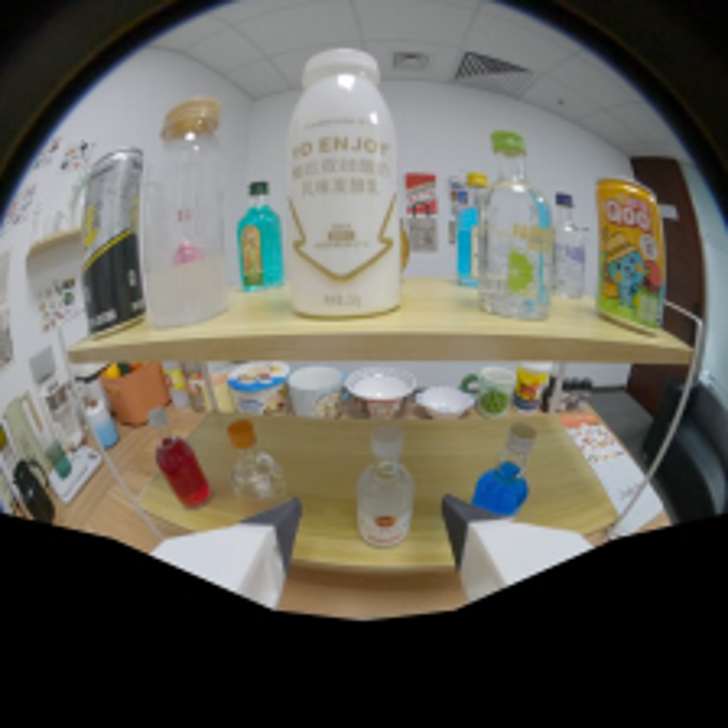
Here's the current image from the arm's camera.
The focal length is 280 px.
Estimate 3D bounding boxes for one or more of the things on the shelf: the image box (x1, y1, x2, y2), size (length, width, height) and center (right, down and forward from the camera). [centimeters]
- clear glass bottle: [358, 426, 413, 546]; [3.4, 2.4, 10.0]; [1.4, 9.0, 16.9] cm
- clear bottle with orange cap: [228, 419, 286, 500]; [3.8, 2.0, 9.8]; [-7.4, 9.0, 18.0] cm

